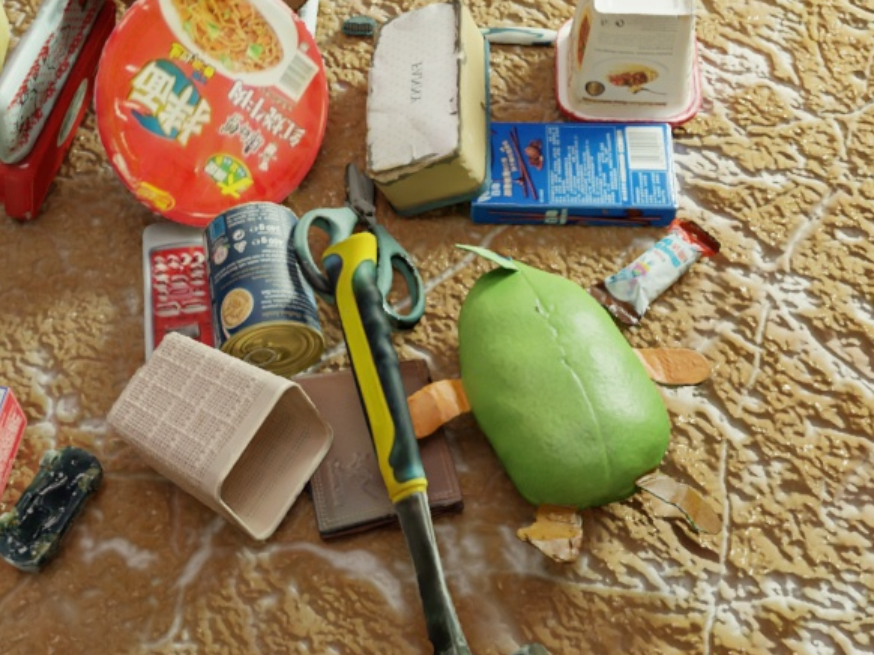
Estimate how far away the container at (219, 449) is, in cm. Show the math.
Endpoints: (140, 367), (307, 483)
Real span ≈ 13.5 cm
Apparent span = √((307 − 140)² + (483 − 367)²) = 203 px
Focal length ≈ 1380 px
Depth = focal length × real span ÷ apparent span = 1380 × 13.5 ÷ 203 = 91.8 cm
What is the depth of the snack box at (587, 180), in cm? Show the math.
Endpoints: (471, 203), (676, 206)
Real span ≈ 16.1 cm
Apparent span = √((676 − 471)² + (206 − 203)²) = 205 px
Depth = focal length × real span ÷ apparent span = 1380 × 16.1 ÷ 205 = 108.4 cm
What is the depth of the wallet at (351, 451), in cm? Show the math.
Endpoints: (338, 371), (373, 529)
Real span ≈ 11.1 cm
Apparent span = √((373 − 338)² + (529 − 371)²) = 162 px
Depth = focal length × real span ÷ apparent span = 1380 × 11.1 ÷ 162 = 94.6 cm
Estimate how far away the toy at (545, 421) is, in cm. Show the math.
Endpoints: (563, 277), (563, 560)
Real span ≈ 19.1 cm
Apparent span = 560 − 277 = 283 px
Depth = focal length × real span ÷ apparent span = 1380 × 19.1 ÷ 283 = 93.1 cm
